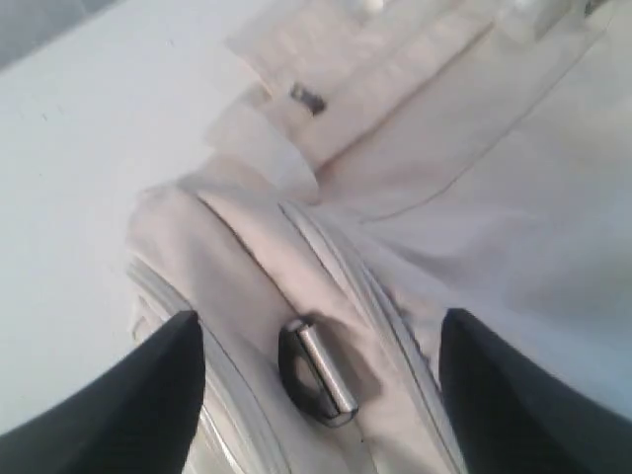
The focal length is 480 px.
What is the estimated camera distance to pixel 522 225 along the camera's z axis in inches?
12.53

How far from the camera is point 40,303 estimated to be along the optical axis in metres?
0.430

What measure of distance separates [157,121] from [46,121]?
0.118 meters

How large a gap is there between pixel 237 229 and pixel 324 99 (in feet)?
0.556

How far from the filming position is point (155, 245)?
240 millimetres

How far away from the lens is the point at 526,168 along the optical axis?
330 mm

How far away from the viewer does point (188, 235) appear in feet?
0.786

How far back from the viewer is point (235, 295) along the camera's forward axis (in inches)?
9.32

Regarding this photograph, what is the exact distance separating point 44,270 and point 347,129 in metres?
0.299

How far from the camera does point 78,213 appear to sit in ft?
1.485

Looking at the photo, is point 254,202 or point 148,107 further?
point 148,107

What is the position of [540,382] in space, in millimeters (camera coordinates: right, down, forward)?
(39, 29, 84)

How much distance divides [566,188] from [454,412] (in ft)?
0.848

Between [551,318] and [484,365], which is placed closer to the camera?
[484,365]

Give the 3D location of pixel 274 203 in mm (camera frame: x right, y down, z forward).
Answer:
(-20, -6, 240)

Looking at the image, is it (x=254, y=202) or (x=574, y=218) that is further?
(x=574, y=218)

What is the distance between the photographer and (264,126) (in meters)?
0.353
